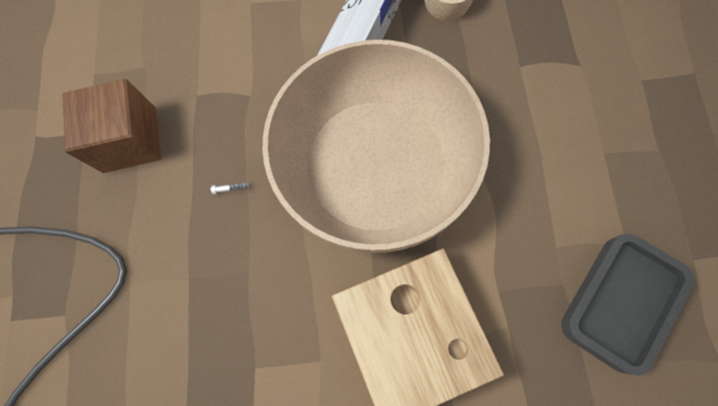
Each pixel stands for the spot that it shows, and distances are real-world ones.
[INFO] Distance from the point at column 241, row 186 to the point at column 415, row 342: 147 mm
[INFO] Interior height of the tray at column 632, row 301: 8 mm
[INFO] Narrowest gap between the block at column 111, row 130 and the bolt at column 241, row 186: 43 mm
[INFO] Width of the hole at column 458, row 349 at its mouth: 11 mm
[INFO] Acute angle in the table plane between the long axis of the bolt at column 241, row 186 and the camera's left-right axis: 7°
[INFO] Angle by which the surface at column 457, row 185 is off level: 56°
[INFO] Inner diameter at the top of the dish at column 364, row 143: 123 mm
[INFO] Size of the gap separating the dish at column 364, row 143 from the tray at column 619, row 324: 84 mm
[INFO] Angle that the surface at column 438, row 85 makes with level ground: 74°
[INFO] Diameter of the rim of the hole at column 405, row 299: 16 mm
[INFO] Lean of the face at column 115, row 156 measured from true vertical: 0°
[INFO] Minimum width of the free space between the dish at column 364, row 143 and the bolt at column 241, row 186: 28 mm
